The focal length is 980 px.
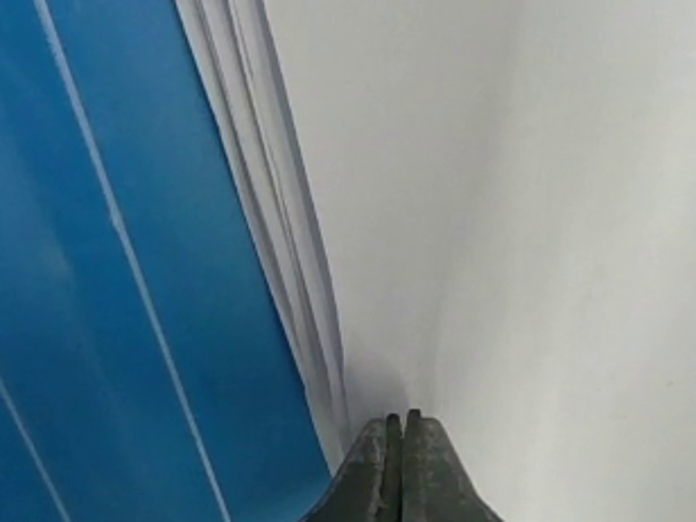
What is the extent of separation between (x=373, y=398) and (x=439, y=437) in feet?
0.066

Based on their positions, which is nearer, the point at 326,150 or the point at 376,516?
the point at 376,516

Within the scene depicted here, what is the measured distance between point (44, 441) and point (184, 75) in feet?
0.162

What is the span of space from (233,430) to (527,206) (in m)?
0.055

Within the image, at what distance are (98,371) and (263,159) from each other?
34 millimetres

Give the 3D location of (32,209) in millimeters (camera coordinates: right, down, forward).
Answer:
(-35, -6, 113)

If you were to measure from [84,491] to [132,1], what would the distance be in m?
0.064

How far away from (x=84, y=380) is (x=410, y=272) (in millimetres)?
47

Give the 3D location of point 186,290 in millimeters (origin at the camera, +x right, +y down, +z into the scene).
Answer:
(-21, 4, 128)

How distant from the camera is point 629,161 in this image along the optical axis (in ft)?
0.506

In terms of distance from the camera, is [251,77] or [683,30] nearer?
[251,77]

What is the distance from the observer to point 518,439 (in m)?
0.167

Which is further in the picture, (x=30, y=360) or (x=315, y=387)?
(x=315, y=387)

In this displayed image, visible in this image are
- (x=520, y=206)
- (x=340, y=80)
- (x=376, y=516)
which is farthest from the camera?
(x=520, y=206)

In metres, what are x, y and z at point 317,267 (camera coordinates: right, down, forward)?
(-0.004, 0.001, 0.134)

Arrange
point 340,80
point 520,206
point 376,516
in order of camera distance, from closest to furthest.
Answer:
point 376,516 < point 340,80 < point 520,206

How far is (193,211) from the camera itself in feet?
0.405

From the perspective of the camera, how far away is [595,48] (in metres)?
0.142

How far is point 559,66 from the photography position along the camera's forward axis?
14.1 centimetres

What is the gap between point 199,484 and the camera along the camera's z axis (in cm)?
14.0

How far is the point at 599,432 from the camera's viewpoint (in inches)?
6.91

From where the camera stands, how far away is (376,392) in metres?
0.148

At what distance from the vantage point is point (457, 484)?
0.111 metres
